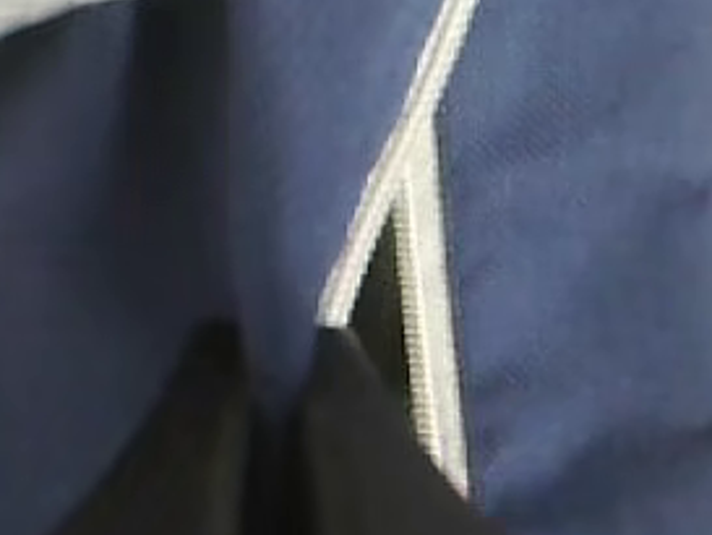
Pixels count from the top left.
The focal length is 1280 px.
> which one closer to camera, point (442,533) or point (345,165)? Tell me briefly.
That's point (442,533).
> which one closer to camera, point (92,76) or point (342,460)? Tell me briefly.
That's point (342,460).
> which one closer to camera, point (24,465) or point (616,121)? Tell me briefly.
That's point (24,465).
